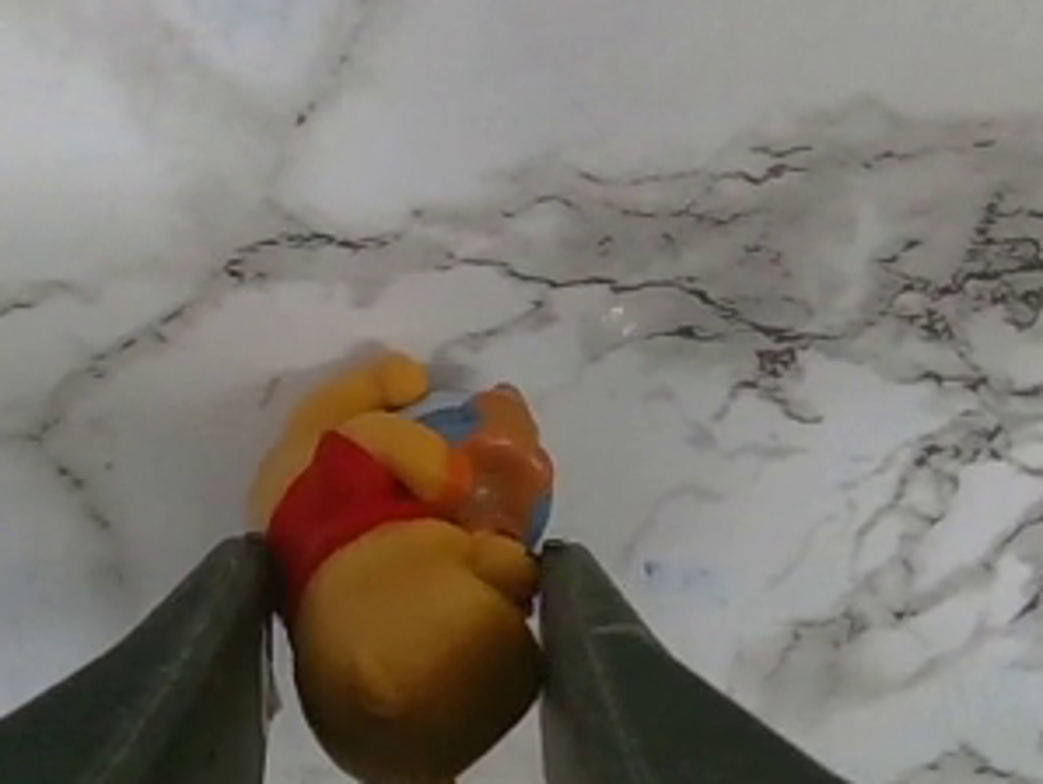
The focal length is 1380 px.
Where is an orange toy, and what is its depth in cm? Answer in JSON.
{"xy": [404, 603], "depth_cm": 13.3}
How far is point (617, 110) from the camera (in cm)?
16.1
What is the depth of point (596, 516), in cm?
18.2
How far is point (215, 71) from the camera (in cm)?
14.8
